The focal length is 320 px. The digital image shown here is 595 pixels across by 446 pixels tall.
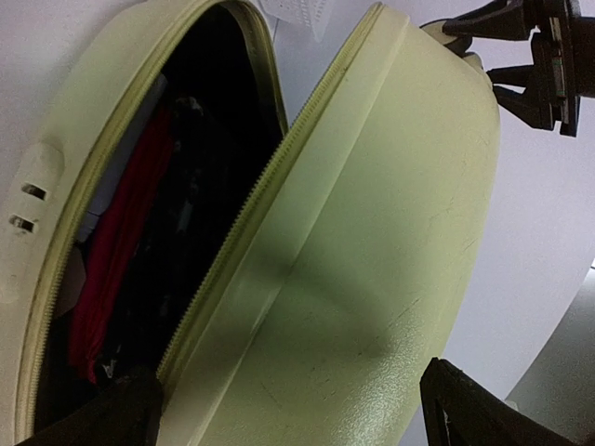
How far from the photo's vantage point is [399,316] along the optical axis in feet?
0.39

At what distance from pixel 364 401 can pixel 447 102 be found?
5.74 inches

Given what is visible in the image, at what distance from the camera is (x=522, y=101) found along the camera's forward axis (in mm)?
176

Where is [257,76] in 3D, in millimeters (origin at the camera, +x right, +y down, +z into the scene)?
(-31, -135, 271)

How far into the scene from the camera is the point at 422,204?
0.13 metres

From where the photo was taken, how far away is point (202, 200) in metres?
0.27

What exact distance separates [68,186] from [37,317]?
0.05m

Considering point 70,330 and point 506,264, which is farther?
point 506,264

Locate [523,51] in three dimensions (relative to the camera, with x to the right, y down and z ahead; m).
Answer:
(0.479, -0.355, 0.470)

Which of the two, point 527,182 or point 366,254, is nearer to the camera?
point 366,254

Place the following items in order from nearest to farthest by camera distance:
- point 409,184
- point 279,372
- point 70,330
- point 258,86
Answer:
point 279,372 → point 409,184 → point 70,330 → point 258,86

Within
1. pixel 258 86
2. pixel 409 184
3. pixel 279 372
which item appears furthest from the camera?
pixel 258 86

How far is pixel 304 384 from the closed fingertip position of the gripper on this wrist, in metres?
0.01

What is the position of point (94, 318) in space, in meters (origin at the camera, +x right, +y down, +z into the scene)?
(-0.166, 0.079, 0.227)

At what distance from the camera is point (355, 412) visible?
109 mm

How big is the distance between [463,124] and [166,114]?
22.2cm

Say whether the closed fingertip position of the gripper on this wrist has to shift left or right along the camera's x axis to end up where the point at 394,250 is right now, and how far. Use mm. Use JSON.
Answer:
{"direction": "right", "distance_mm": 40}

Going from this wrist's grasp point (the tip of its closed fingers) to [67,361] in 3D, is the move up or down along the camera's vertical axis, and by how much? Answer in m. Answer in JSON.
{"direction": "down", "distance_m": 0.072}

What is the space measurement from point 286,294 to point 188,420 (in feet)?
0.18

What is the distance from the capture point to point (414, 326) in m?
0.12

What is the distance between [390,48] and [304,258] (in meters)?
0.11

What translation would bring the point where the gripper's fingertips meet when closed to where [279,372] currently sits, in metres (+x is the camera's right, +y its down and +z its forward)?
(-0.005, 0.000, 0.009)

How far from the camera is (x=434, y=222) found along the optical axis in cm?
13.0

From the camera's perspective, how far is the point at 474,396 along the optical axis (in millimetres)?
68

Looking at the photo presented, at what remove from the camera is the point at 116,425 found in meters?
0.07

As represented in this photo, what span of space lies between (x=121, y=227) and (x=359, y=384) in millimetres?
212

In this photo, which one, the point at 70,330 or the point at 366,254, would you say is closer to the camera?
the point at 366,254
